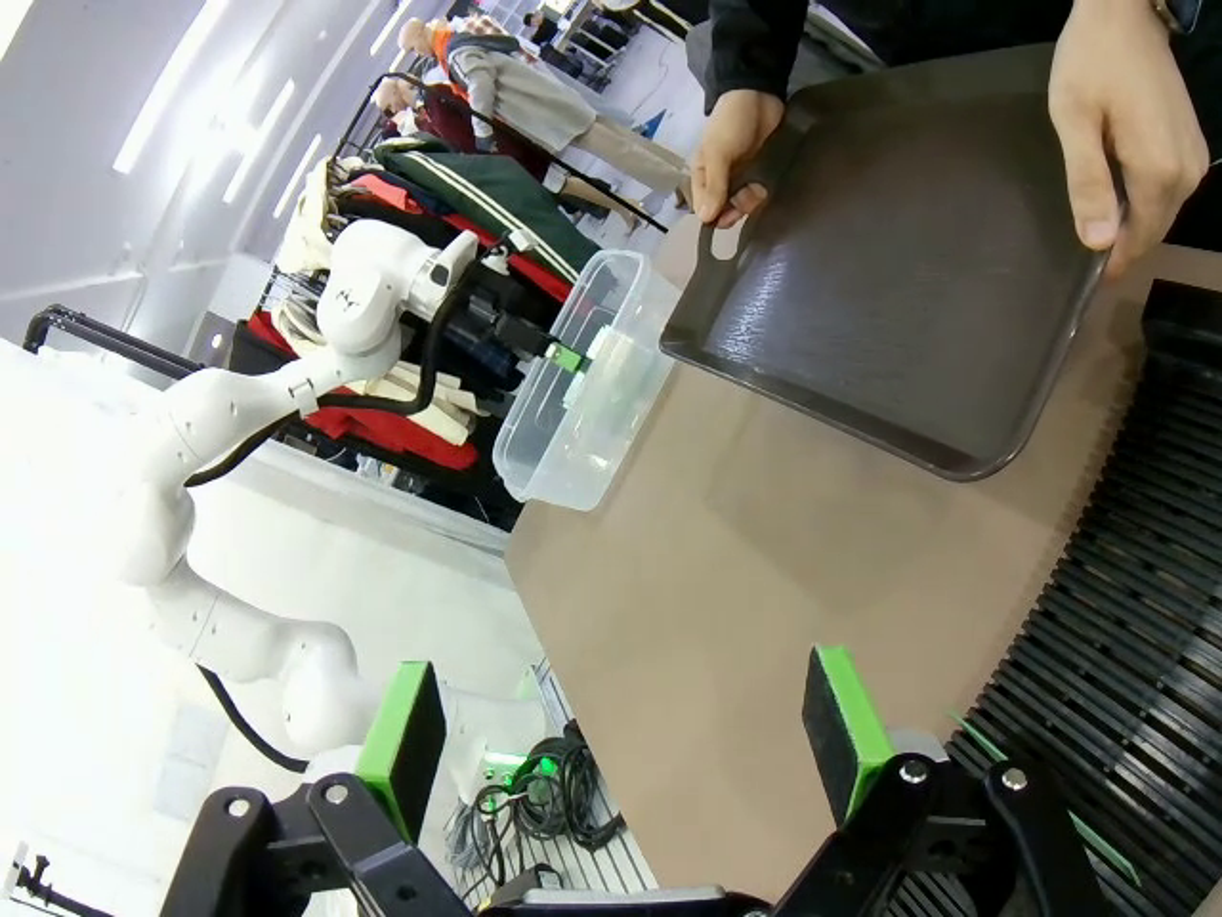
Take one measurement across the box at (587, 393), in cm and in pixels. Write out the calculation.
Real size ≈ 29.9 cm
Edge pixels: (531, 500), (653, 271)
Apparent size = √((653 − 531)² + (500 − 271)²) = 259 px
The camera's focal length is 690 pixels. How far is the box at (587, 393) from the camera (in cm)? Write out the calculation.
Depth = focal length × real size / apparent size = 690 × 29.9 / 259 = 79.7 cm
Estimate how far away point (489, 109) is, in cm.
270.8
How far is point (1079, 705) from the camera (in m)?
0.28
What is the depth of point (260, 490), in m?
1.84
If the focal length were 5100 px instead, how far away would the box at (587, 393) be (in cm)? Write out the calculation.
Depth = focal length × real size / apparent size = 5100 × 29.9 / 259 = 588.8 cm
